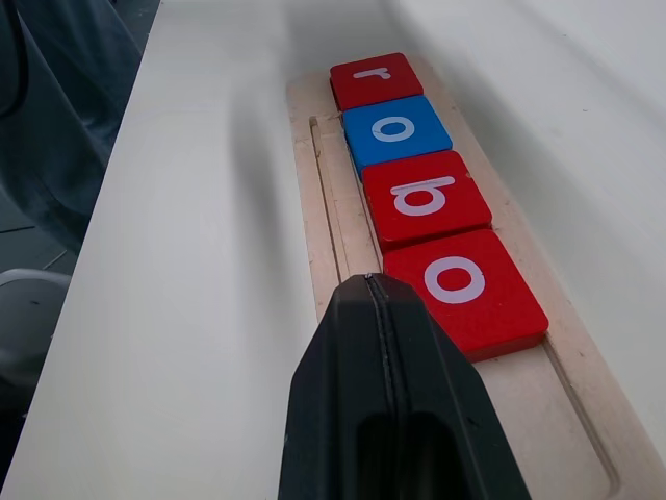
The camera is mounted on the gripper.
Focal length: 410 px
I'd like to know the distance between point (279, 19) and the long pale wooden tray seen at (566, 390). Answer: 23.4 centimetres.
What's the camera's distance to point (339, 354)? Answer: 6.4 centimetres.
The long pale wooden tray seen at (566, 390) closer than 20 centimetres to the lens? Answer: Yep.
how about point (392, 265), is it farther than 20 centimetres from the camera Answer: Nope.
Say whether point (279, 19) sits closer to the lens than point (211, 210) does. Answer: Nope.
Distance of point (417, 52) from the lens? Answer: 19.6 centimetres.
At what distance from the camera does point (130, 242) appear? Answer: 14.6 centimetres.
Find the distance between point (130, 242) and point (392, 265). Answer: 9.6 centimetres.
